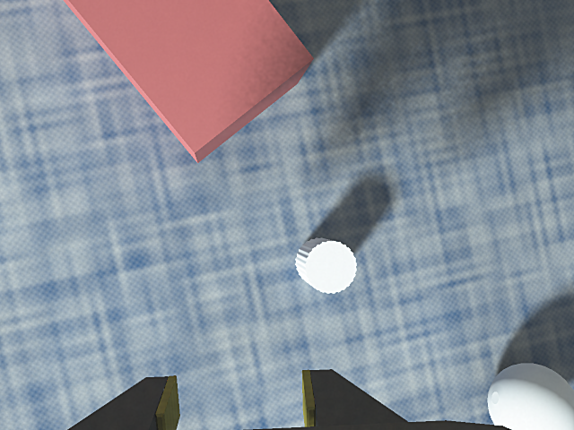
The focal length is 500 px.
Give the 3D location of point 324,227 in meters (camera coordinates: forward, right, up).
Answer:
(0.194, 0.014, -0.005)

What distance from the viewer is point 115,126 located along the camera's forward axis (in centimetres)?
18.2

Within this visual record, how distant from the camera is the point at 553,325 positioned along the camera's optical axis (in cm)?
20.8

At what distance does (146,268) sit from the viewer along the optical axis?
18.4 cm

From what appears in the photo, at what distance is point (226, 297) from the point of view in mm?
188

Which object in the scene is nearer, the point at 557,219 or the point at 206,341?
the point at 206,341

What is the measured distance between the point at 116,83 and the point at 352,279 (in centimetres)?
11.0

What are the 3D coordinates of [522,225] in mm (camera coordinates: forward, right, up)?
(206, 96, -4)

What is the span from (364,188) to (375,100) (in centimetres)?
3.5

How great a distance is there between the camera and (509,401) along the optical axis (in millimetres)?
181

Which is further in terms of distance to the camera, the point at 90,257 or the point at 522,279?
the point at 522,279

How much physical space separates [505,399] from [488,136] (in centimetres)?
10.1

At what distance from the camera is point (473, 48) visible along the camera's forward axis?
202 millimetres

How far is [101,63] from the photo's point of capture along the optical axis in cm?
18.2

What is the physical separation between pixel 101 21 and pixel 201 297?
9.9cm

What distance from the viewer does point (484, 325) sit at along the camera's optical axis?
0.204 metres
